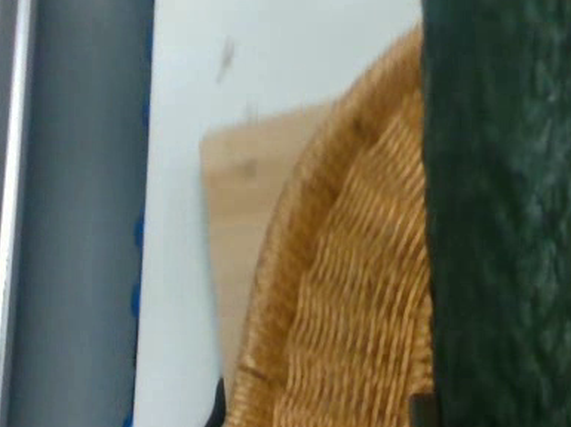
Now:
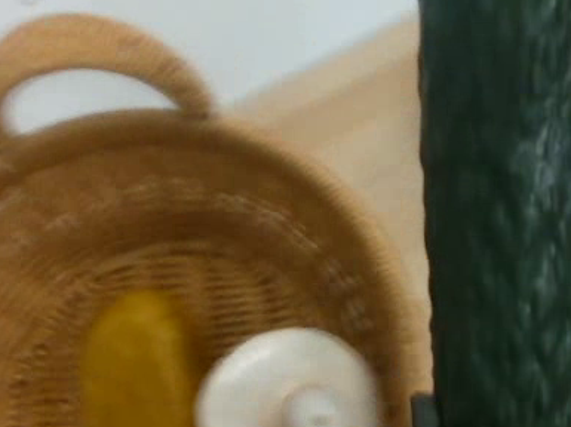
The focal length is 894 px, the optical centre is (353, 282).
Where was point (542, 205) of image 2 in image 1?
moved
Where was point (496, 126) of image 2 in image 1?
moved
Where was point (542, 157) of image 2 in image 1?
moved
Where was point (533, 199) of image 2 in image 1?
moved
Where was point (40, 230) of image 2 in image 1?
hidden
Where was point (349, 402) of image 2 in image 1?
out of view
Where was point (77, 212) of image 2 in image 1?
out of view
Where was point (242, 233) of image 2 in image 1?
out of view
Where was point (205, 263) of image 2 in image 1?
out of view
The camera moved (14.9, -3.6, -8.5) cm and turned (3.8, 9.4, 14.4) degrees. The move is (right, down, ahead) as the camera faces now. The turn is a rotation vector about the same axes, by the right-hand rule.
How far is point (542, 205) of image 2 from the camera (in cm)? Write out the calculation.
Match in image 1: it moved, so can't triangulate
Depth ≈ 13.2 cm
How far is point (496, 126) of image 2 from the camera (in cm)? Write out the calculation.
Match in image 1: it moved, so can't triangulate
Depth ≈ 12.9 cm
